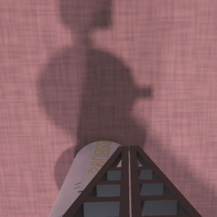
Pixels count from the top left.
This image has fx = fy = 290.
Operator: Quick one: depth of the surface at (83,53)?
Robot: 270 mm
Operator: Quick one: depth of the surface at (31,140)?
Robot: 297 mm
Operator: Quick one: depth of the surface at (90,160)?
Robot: 245 mm
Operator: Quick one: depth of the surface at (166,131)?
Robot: 283 mm
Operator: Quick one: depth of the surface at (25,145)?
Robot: 299 mm
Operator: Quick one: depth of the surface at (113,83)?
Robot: 275 mm
